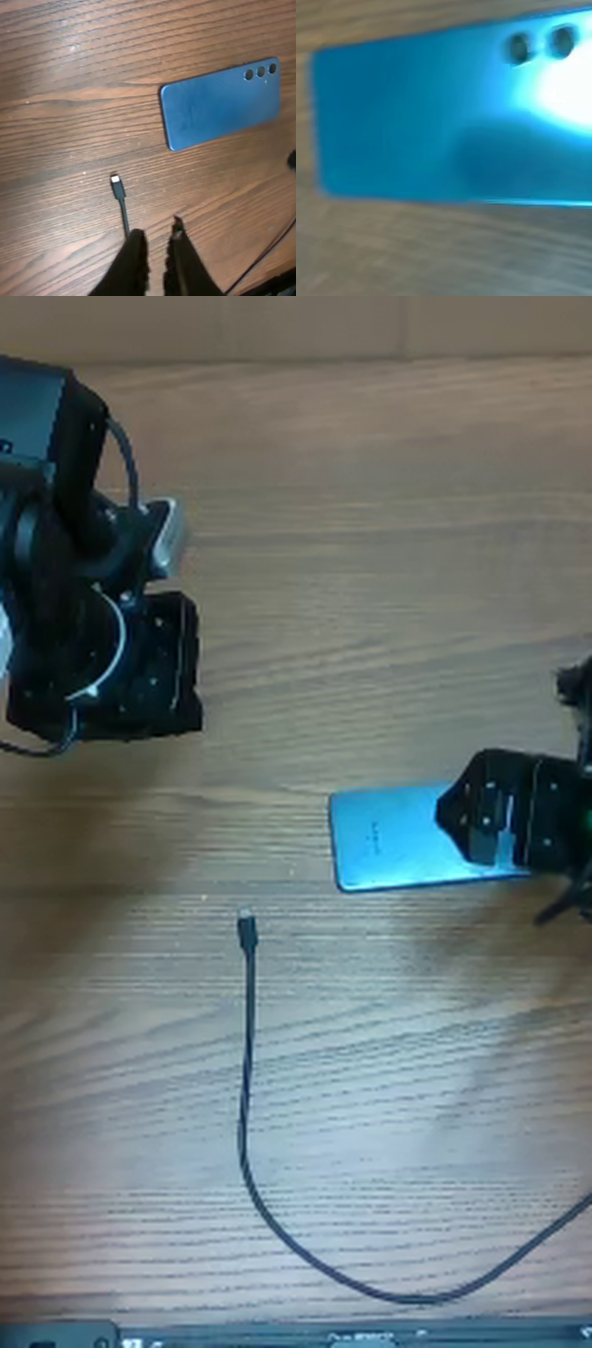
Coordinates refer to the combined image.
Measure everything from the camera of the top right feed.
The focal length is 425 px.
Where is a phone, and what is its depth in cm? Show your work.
Position in the image: (485, 117)
Edges: (482, 24), (488, 202)
Size in pixels = √((488 - 482)² + (202 - 24)²) = 178 px
Actual size ≈ 7.4 cm
Depth = focal length × actual size / size in pixels = 425 × 7.4 / 178 = 17.7 cm
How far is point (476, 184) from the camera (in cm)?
18.0
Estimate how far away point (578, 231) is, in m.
0.17
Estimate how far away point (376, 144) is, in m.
0.20
